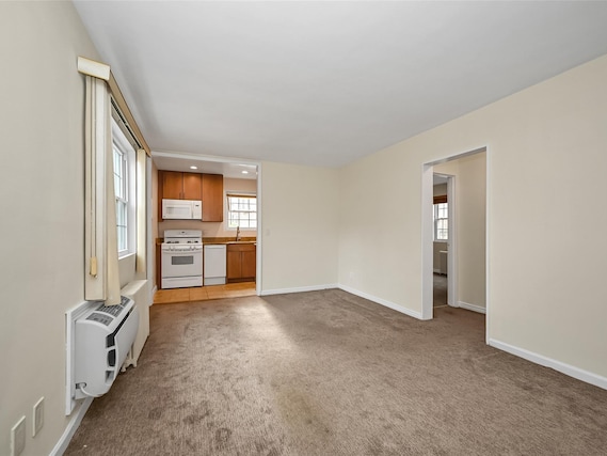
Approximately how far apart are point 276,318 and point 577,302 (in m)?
2.98

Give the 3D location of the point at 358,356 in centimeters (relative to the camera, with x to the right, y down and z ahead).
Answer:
(52, 119, 257)

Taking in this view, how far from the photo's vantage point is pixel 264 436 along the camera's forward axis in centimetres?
158

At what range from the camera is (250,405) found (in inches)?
73.1

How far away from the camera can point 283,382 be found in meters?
2.13

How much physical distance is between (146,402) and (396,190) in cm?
364

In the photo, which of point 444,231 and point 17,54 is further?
point 444,231

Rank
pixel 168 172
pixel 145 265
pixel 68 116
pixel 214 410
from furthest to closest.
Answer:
pixel 168 172 > pixel 145 265 > pixel 214 410 > pixel 68 116

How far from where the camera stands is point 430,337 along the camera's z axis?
9.74ft

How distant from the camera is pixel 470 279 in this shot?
4063mm

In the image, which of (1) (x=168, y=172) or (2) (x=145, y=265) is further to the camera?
(1) (x=168, y=172)

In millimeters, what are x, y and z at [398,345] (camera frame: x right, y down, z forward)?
(960, 1185, 2791)

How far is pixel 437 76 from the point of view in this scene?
2231 mm

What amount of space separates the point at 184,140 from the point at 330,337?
3.19 meters

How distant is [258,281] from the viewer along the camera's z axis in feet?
16.0

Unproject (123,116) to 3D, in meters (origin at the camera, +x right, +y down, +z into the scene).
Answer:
(-1.50, -0.92, 2.33)

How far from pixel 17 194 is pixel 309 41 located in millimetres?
1750

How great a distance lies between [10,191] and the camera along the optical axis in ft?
3.47

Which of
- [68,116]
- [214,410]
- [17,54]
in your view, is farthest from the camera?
[214,410]

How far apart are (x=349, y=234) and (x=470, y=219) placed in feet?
6.47

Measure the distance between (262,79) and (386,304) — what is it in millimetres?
3427

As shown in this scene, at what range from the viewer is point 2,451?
1025 mm

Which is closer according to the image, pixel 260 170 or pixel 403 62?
pixel 403 62
